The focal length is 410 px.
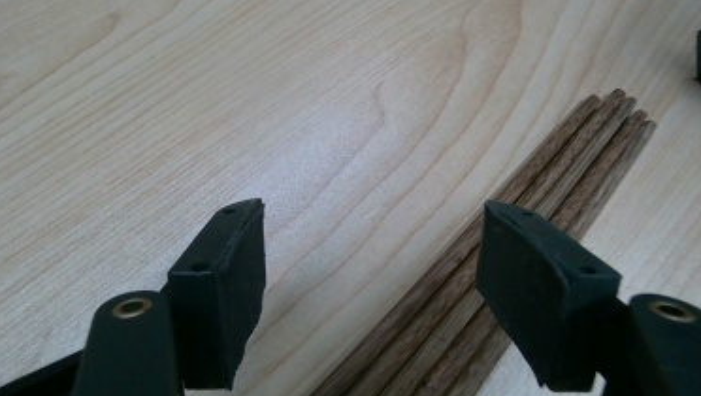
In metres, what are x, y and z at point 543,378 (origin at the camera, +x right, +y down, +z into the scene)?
(0.034, 0.032, 0.073)

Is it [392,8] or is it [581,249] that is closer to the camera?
[581,249]

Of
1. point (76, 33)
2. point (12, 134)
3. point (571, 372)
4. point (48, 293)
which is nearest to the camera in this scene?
point (571, 372)

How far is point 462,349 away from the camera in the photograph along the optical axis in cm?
11.2

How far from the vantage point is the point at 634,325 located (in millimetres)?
62

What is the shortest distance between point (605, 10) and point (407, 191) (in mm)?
134

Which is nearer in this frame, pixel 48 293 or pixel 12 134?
pixel 48 293

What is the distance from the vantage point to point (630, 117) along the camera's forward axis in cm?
15.7

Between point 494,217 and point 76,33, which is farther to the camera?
point 76,33

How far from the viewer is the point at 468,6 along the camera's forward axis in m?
0.180

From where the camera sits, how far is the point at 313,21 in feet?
0.548

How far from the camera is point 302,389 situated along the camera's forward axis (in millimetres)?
106

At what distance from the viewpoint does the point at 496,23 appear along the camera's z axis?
0.177 m

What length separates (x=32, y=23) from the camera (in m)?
0.152

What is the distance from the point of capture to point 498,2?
0.182 metres

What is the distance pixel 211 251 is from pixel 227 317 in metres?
0.012

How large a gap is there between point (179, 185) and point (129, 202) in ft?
0.053

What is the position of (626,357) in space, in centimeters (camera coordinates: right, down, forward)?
(4.1, 2.4, 6.2)

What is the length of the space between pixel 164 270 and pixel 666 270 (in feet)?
0.510

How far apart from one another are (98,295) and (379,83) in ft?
0.382

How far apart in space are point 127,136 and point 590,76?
0.177 meters

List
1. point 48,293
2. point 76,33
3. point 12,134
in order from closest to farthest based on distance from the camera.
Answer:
1. point 48,293
2. point 12,134
3. point 76,33

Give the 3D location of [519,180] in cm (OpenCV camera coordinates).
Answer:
(5.7, -0.6, 14.0)
